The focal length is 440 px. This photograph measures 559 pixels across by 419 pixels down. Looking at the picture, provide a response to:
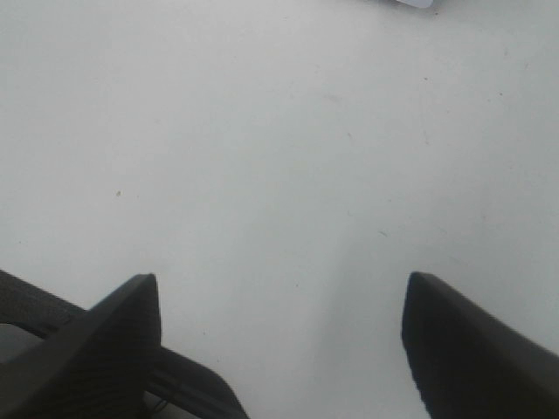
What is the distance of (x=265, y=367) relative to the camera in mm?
314

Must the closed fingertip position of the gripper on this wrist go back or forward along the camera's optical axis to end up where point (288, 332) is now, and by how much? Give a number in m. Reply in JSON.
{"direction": "forward", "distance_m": 0.198}

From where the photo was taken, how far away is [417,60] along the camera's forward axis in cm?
35.8

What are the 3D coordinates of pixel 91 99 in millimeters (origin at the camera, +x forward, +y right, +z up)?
(367, -157, 78)

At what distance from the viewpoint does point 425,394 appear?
0.11m

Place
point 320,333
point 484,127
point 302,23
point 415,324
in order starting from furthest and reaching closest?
point 302,23
point 484,127
point 320,333
point 415,324

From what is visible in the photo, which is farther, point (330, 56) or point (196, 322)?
point (330, 56)

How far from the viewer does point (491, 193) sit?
0.33 m

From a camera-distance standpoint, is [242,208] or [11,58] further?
[11,58]

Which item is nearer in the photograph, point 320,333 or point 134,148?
point 320,333

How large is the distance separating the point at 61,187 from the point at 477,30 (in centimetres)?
36.0

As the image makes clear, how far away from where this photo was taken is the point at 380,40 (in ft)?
1.19

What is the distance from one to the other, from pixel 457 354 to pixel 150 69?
34.3 centimetres

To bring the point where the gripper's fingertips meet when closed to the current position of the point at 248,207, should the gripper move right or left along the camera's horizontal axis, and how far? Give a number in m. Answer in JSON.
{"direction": "left", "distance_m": 0.024}

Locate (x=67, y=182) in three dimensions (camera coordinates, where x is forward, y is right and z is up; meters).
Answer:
(0.352, -0.170, 0.009)

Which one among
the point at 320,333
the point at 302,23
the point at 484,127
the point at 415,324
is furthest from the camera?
the point at 302,23

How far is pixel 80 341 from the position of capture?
0.270 ft

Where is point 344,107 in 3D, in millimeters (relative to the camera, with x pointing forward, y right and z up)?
(353, 53, 69)

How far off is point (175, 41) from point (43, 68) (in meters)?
0.12

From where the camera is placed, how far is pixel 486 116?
345mm

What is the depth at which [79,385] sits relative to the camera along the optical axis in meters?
0.08

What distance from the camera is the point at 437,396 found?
0.331 ft

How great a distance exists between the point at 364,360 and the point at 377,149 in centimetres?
15.8

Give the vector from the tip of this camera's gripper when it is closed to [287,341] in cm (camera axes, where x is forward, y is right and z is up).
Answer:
(19.6, 0.6, -7.7)

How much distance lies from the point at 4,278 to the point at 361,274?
271mm

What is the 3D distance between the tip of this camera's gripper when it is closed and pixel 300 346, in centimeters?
21.1

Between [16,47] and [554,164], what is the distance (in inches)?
17.75
